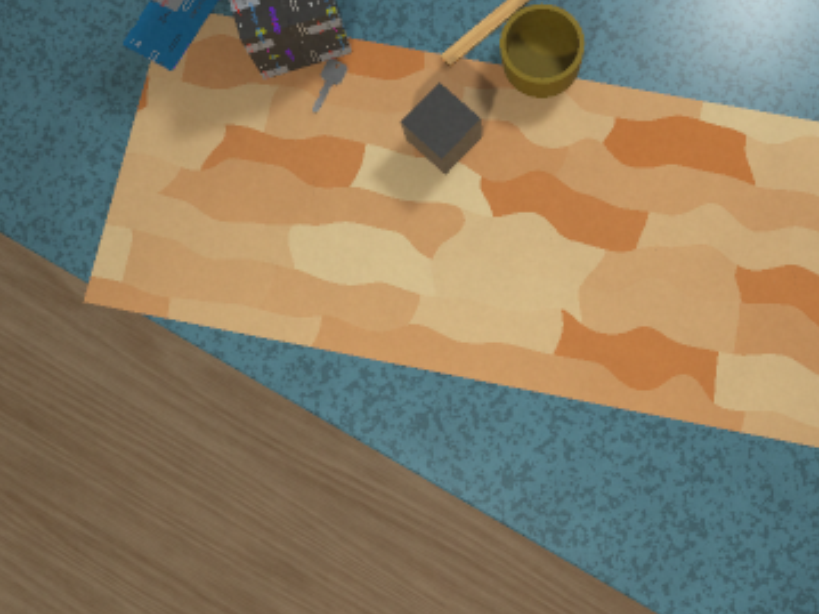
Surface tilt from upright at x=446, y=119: 90 degrees
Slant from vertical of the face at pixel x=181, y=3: 90 degrees
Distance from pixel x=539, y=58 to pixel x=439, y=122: 11.8 cm
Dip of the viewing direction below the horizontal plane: 79 degrees
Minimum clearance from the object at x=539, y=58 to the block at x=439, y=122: 4.9 cm
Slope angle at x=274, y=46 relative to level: 90 degrees
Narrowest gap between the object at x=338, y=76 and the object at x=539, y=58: 13.6 cm
